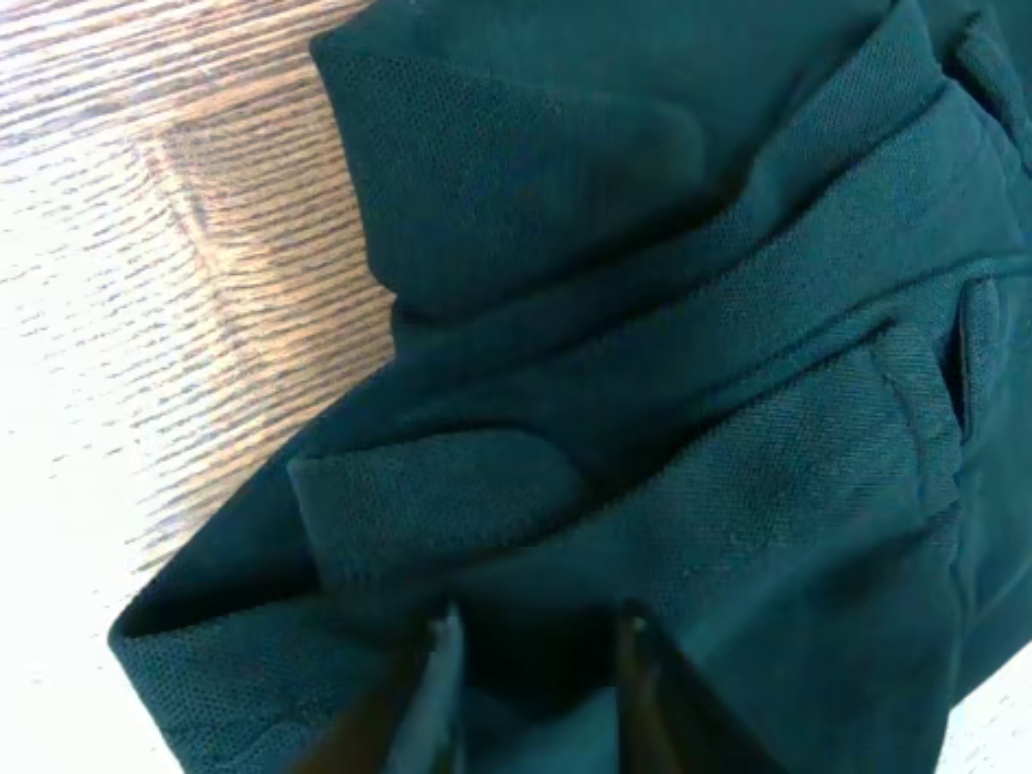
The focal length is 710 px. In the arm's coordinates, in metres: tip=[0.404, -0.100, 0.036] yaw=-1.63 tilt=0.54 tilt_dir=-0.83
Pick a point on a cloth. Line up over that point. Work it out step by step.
Cloth: at (803, 235)
Spot straight below the gripper: (505, 597)
Error right in the picture: about 0.051 m
Error up in the picture: about 0.057 m
Picture right, in the arm's axes = (cos(yaw), sin(yaw)) = (cos(-1.63), sin(-1.63)) = (-0.059, -0.998)
Picture up, in the arm's axes = (-sin(yaw), cos(yaw)) = (0.998, -0.059)
Move = error right * picture right + error up * picture up = 0.051 * (-0.059, -0.998) + 0.057 * (0.998, -0.059) = (0.054, -0.054) m
New position = tip + move = (0.404, -0.100) + (0.054, -0.054) = (0.458, -0.154) m
Length of the move = sqrt(0.054^2 + (-0.054)^2) = 0.076 m
Lined up before the move (within 0.02 m)? 0.076 >= 0.02, so no
